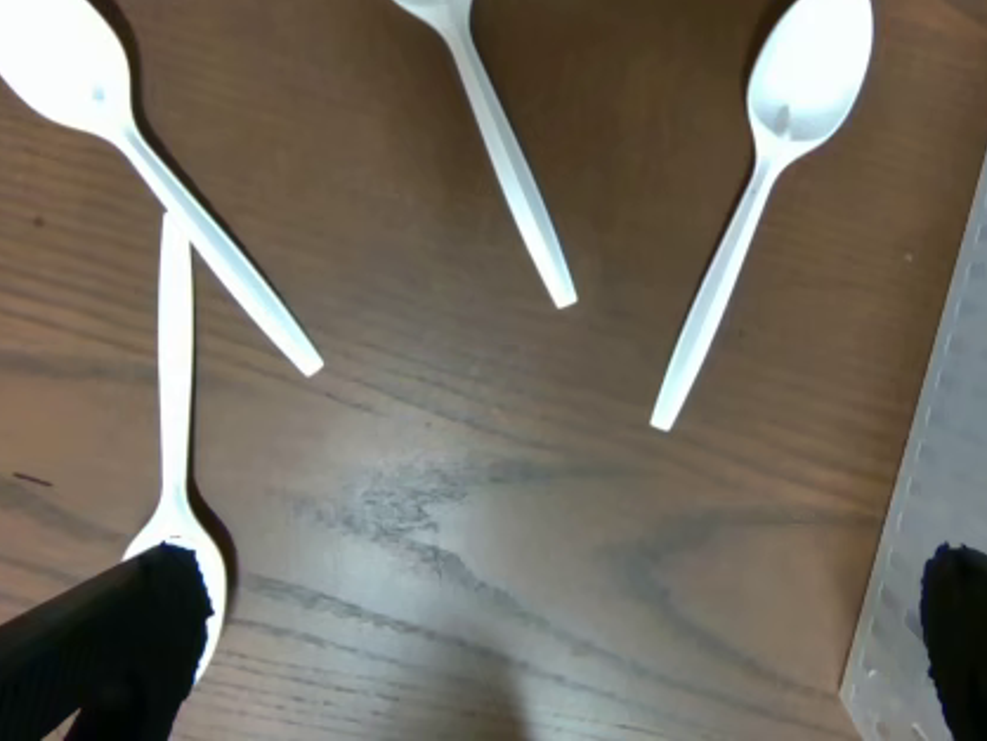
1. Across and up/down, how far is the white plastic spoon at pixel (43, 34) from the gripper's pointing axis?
Aligning the claw with the white plastic spoon at pixel (43, 34) in the gripper's frame takes 167 millimetres to the left and 46 millimetres up.
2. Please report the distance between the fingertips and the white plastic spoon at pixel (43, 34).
The white plastic spoon at pixel (43, 34) lies roughly 258 millimetres from the fingertips.
